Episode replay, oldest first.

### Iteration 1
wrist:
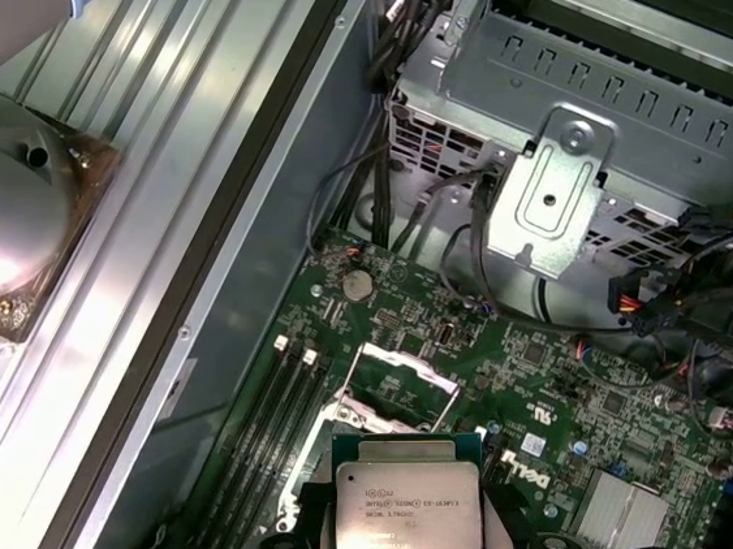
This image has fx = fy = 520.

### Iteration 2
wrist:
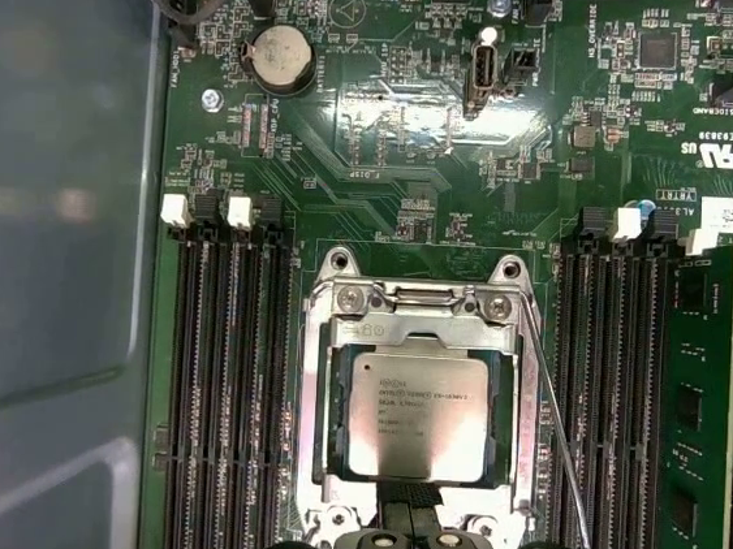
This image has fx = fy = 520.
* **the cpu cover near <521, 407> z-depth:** 0.162 metres.
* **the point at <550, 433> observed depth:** 0.162 metres.
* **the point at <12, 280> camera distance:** 0.113 metres.
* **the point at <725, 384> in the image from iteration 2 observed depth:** 0.131 metres.
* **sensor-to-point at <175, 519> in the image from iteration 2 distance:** 0.167 metres.
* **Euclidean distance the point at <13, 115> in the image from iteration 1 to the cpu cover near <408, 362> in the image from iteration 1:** 0.315 metres.
